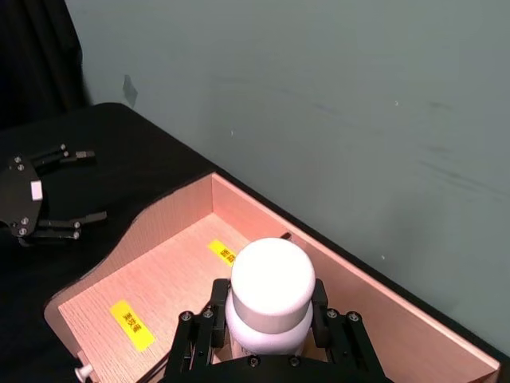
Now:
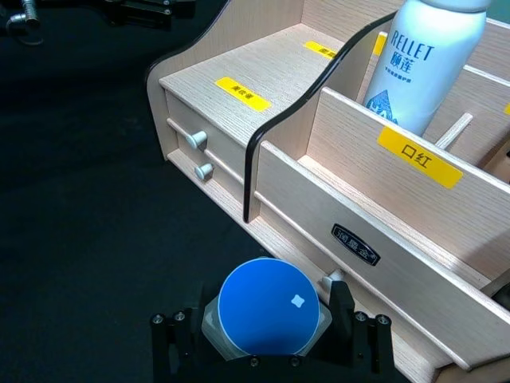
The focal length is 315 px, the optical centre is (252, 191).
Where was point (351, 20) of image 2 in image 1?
[249, 225]
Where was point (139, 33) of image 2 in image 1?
[87, 185]
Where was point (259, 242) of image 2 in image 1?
out of view
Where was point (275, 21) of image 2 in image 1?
[183, 222]
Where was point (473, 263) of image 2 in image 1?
out of view
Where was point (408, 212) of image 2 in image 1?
out of view
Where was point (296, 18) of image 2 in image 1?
[207, 211]
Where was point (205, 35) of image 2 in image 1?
[105, 259]
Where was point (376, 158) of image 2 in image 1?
out of view
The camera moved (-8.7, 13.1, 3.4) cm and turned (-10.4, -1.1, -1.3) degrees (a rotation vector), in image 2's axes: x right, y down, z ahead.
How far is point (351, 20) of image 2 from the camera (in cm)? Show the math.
Same point in image 1: (249, 225)
Lens distortion: small
Without the rotation = (249, 225) rotated by (10.4, 1.1, 1.3) degrees = (255, 168)
Disparity in y = 168 − 20 = 148 px
Pixels from centre = 168 − 191 = -23 px
Depth = (focal length × move down − pixels from centre × move ahead) ÷ disparity = (315 × 13.1 − (-23) × 3.4) ÷ 148 = (4126.5 − (-78.2)) ÷ 148 = 4204.7 ÷ 148 = 28.4 cm
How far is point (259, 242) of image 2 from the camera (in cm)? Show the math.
Same point in image 1: out of view, so can't triangulate
Depth by eye ≈ 24.7 cm
